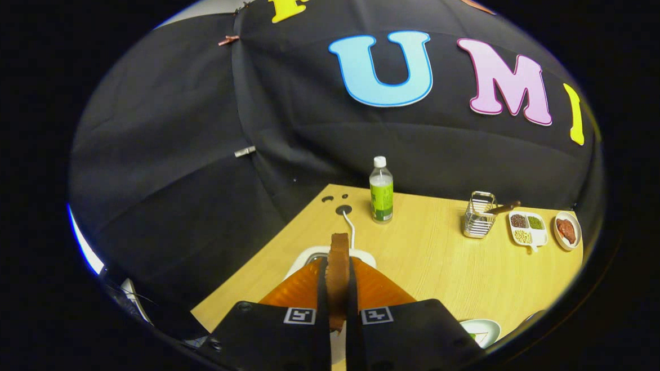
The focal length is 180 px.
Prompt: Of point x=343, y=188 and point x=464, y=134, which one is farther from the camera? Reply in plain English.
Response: That's point x=343, y=188.

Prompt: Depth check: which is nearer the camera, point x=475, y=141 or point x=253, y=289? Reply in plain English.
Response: The closer one is point x=253, y=289.

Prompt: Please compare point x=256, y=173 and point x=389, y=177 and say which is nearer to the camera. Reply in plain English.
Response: Looks like point x=389, y=177.

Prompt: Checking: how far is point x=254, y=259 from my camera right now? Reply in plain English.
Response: Point x=254, y=259 sits about 46.2 cm away.

